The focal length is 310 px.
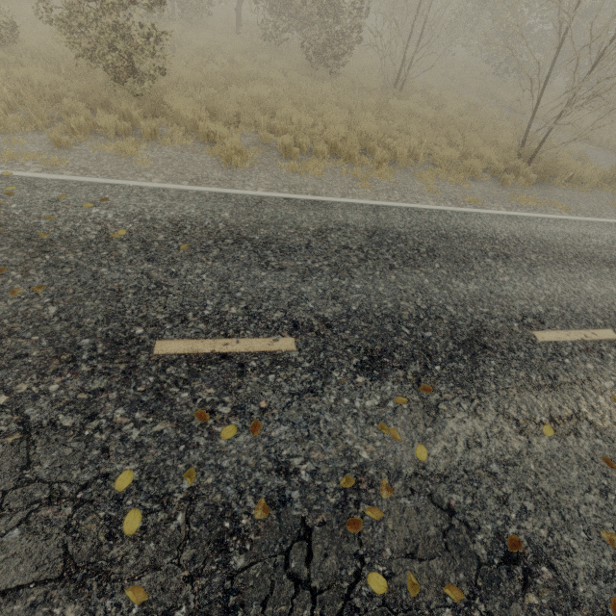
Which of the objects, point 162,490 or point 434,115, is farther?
point 434,115

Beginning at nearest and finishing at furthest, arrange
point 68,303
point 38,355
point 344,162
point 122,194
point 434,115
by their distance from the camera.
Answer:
point 38,355 < point 68,303 < point 122,194 < point 344,162 < point 434,115

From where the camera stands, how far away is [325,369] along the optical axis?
3443 millimetres

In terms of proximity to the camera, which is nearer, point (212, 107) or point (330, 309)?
point (330, 309)

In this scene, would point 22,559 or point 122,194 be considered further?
point 122,194

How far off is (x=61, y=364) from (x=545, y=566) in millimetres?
4688

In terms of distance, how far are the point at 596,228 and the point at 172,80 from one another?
12.5 meters

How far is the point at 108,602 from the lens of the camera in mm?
2029

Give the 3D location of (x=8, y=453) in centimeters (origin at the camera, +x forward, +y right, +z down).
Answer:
(244, -238, 116)

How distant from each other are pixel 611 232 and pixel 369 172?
19.8ft

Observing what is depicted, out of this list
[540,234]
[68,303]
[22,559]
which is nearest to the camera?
[22,559]

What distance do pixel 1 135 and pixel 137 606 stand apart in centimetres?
837

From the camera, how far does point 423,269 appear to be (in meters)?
5.03

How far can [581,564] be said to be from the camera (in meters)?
2.64

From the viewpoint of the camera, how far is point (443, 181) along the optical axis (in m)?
8.29

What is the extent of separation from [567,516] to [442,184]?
24.6 feet

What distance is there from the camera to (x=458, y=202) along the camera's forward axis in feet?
24.7

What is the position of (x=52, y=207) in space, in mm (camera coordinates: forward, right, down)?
(4578, -3798, -1495)

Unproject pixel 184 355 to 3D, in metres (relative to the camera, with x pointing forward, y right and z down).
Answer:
(3.26, -1.31, 0.50)

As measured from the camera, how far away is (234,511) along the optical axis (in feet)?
8.05

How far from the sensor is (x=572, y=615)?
241cm

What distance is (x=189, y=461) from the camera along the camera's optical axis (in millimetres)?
2623

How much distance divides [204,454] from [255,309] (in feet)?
5.70
